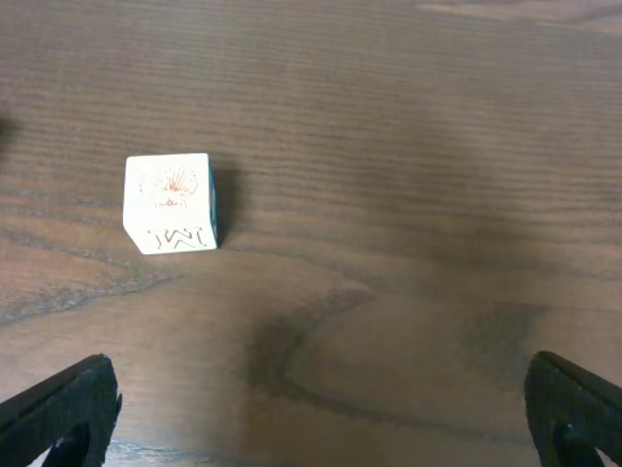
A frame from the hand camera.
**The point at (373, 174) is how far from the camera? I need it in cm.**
roughly 19.8 cm

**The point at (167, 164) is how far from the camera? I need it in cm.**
roughly 15.8 cm

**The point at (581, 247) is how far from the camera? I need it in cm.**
roughly 19.4 cm

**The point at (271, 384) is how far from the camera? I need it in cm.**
roughly 15.7 cm

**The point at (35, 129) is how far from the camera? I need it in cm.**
roughly 19.1 cm

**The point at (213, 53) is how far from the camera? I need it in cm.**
roughly 21.9 cm

